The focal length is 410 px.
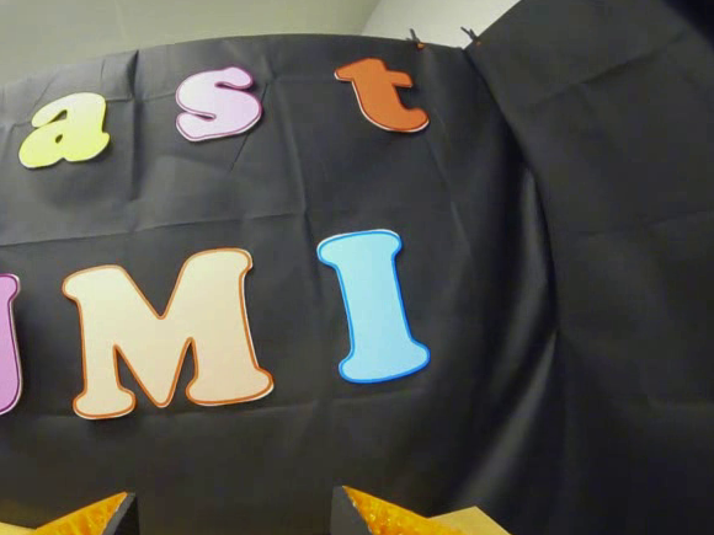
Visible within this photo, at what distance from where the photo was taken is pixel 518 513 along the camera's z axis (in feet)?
2.391

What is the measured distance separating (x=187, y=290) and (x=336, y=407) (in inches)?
14.05

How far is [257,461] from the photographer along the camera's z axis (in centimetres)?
59.1

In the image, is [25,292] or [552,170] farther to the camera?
[552,170]

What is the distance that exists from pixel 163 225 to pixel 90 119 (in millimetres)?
378

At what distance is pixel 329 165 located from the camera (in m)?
0.793

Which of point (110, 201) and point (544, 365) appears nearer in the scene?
point (110, 201)

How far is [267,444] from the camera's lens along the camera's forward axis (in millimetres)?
604

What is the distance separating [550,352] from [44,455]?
111.2cm

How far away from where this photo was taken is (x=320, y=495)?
60.8cm

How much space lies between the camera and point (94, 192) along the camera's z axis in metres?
0.634

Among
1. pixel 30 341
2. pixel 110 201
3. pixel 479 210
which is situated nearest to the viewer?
pixel 30 341

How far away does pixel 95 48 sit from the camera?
4.589 ft

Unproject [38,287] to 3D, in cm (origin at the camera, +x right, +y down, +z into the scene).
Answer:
(-57.4, 2.2, 54.4)

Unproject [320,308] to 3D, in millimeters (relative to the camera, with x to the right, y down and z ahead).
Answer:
(-64, 82, 698)

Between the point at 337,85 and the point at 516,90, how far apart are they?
0.499m

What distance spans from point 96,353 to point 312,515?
0.533 metres

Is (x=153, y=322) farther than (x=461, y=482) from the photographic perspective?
No

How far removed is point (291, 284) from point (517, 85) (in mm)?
886

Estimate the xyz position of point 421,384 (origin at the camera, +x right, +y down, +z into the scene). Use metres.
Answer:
(0.131, 0.240, 0.705)

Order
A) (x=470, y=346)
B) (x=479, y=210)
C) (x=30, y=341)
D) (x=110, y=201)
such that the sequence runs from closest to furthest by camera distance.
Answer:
(x=30, y=341), (x=110, y=201), (x=470, y=346), (x=479, y=210)

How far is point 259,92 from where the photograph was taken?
0.810 meters

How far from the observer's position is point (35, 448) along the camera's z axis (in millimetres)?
460
